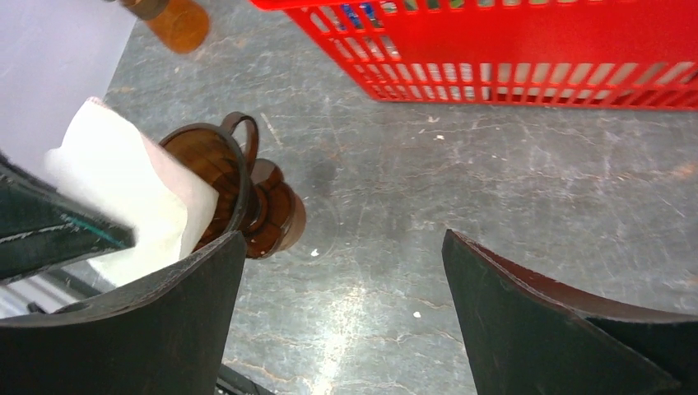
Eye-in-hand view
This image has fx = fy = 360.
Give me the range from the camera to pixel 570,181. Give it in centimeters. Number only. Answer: 36.3
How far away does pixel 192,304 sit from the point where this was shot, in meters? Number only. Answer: 0.099
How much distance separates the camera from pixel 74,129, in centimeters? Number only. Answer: 22.1
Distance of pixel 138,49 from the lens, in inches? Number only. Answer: 24.9
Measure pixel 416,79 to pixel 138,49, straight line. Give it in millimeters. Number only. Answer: 545
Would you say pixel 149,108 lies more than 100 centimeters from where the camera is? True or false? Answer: false
